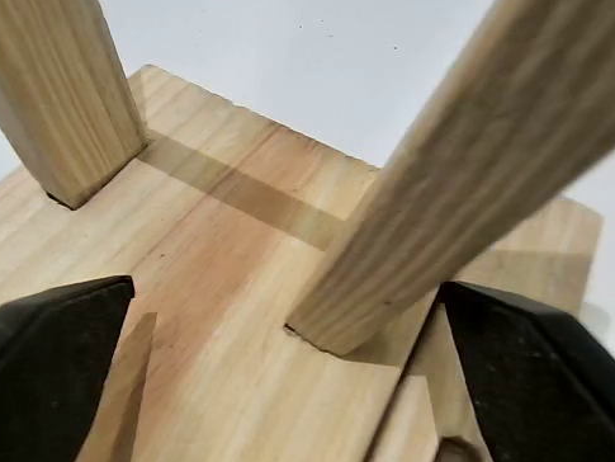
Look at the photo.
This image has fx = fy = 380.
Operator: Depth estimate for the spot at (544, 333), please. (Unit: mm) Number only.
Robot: 64
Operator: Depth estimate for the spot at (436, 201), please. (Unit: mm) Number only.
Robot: 63
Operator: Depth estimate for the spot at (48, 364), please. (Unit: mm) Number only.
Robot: 64
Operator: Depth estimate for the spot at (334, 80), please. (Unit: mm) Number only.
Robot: 207
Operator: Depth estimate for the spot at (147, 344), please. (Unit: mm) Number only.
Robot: 100
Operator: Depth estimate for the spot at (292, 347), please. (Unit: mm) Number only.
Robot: 103
